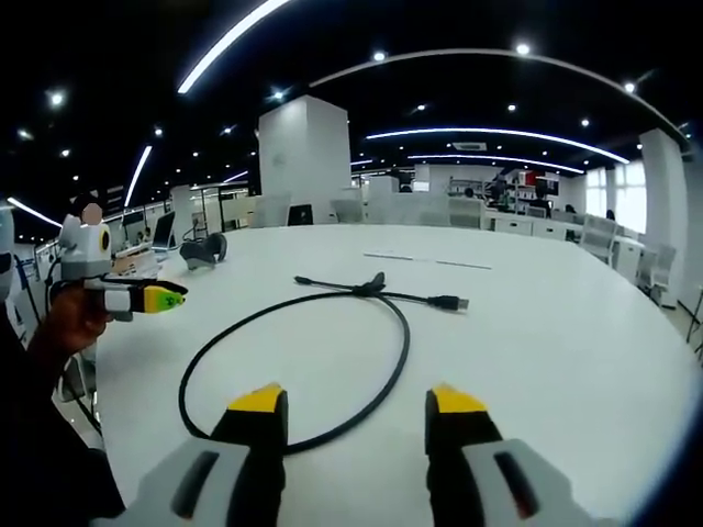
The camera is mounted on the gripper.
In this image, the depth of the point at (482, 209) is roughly 1.87 m.
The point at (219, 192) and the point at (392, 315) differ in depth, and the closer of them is the point at (392, 315).
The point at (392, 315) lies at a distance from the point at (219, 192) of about 6.54 m.
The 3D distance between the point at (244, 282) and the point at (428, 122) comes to 5.14 m.
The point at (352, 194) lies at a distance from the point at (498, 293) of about 2.68 m.
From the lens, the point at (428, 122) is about 3.88 m away.
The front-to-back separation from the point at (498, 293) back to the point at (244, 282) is 0.12 m.
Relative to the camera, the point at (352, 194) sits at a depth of 2.74 m.
